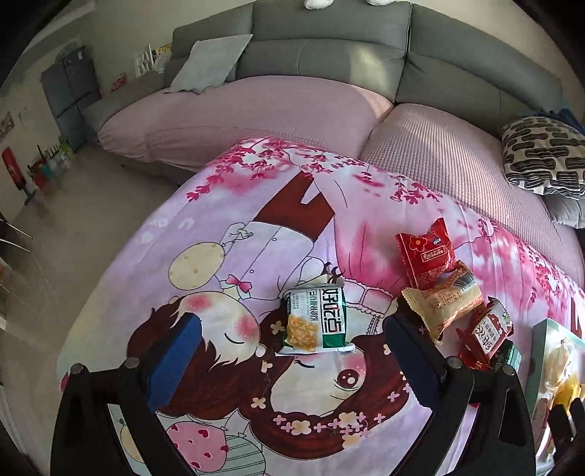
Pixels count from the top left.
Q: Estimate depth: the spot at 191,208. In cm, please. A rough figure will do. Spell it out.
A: twenty-eight centimetres
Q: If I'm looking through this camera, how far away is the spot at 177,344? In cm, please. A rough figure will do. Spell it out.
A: eight centimetres
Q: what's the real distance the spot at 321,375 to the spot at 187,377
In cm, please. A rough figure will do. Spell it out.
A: thirteen centimetres
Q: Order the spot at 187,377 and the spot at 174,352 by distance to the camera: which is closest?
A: the spot at 174,352
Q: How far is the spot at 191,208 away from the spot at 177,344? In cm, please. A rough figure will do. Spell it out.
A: twenty-four centimetres
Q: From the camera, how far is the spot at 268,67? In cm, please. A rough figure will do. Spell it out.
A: seventy-five centimetres
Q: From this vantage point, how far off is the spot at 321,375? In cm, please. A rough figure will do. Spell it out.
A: eighteen centimetres
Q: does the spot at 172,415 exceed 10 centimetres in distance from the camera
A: yep
